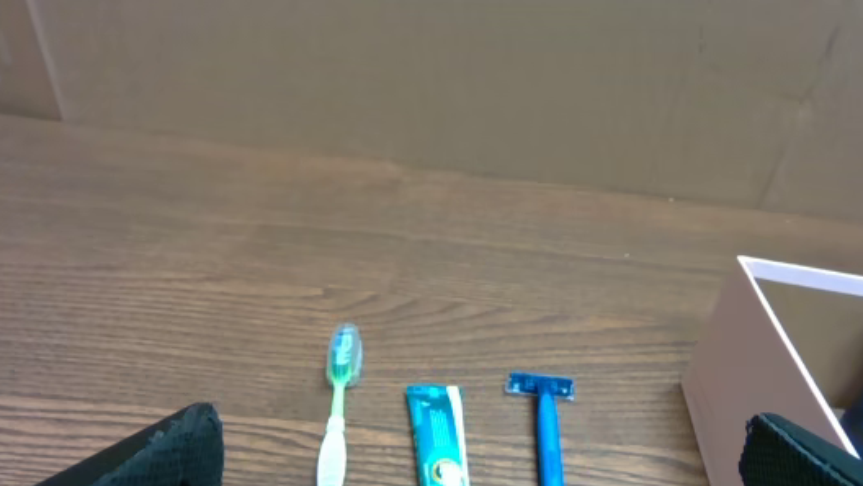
How far must the end effector move forward until its tips are level with the toothpaste tube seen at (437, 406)? (Unit: centimetres)

15.9 cm from the fingertips.

Left of the end effector or right of it, where's the toothpaste tube?

Left for the toothpaste tube.

